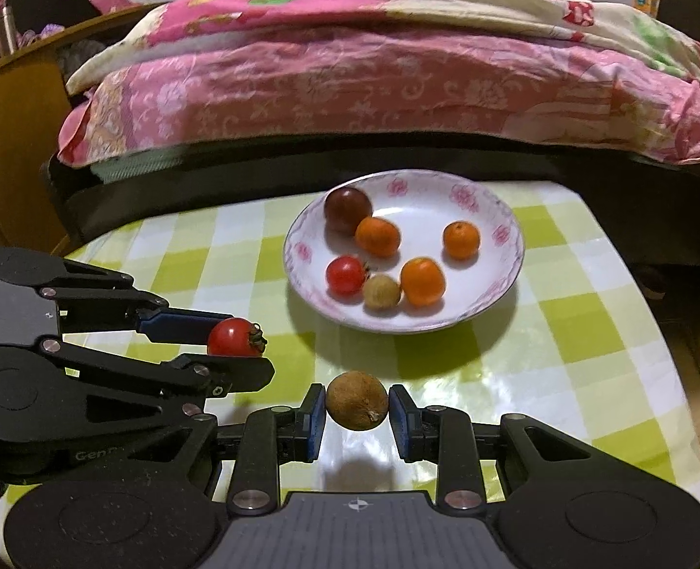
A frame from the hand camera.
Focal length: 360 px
farther from viewpoint the brown round fruit seen at (357, 401) vs the tomato seen at (234, 336) ... The tomato.
Euclidean distance the white flowered plate seen at (492, 208) to the brown round fruit seen at (357, 401) ... 22.1 cm.
nearest to cam (the point at (241, 431)|the white flowered plate seen at (492, 208)) ... The point at (241, 431).
the point at (509, 192) camera range ... 33.8 cm.
